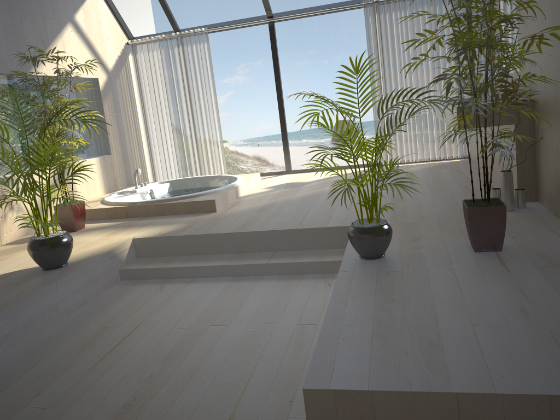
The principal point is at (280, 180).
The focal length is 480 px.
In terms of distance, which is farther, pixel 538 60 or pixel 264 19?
pixel 264 19

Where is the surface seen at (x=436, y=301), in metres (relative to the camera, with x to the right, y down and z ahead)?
(0.70, 0.54, 2.16)

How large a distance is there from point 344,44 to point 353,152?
14278 millimetres

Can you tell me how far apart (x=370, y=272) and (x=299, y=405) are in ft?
2.86

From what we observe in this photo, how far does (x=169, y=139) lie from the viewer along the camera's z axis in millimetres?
6976

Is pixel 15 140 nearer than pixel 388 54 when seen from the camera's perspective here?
Yes

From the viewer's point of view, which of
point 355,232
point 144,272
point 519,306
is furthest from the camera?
point 144,272

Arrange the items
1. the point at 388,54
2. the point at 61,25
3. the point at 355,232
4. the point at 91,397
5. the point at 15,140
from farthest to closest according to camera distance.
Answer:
1. the point at 388,54
2. the point at 61,25
3. the point at 15,140
4. the point at 355,232
5. the point at 91,397

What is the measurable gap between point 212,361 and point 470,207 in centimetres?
159

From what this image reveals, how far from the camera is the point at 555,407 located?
1437 millimetres

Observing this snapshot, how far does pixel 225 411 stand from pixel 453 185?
338 cm

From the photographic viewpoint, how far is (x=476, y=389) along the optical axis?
4.92 feet

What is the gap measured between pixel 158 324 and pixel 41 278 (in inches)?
36.7

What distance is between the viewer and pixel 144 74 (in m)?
6.85

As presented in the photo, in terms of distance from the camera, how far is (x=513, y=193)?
11.3 feet

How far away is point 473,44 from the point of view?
2.46 meters

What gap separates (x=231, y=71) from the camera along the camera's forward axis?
16.3 meters

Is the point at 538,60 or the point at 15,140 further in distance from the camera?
the point at 15,140

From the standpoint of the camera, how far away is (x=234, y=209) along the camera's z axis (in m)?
4.72

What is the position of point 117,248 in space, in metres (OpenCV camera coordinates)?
(-1.28, 0.53, 3.82)

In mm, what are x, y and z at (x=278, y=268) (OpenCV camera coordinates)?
(-14, 631, 3501)

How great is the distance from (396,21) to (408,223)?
3427 millimetres

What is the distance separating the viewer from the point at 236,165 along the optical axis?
16722mm
